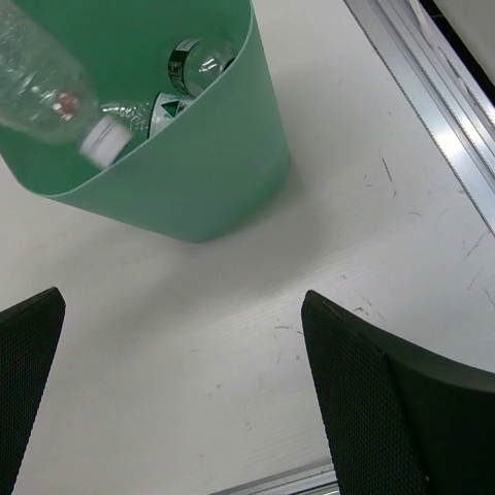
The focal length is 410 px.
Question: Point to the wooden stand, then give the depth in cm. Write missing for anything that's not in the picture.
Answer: missing

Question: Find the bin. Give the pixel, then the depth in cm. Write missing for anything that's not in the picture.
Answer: <198, 175>, 32.7 centimetres

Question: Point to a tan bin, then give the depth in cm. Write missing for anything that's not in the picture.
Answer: missing

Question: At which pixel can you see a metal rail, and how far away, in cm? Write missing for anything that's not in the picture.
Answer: <446, 114>, 43.2 centimetres

